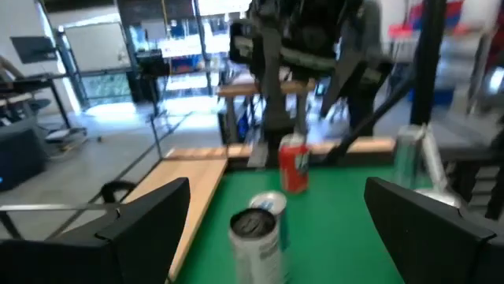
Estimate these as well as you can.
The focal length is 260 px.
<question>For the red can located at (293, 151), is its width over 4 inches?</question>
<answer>no</answer>
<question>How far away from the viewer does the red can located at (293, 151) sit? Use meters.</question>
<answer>Its depth is about 0.533 meters.</answer>
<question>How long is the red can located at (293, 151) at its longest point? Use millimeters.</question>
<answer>133 millimeters or so.</answer>
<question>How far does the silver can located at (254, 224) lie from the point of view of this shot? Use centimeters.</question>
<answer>Close to 28.6 centimeters.</answer>
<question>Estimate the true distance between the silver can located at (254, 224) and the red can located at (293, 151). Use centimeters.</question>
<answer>I'd say 27.1 centimeters.</answer>
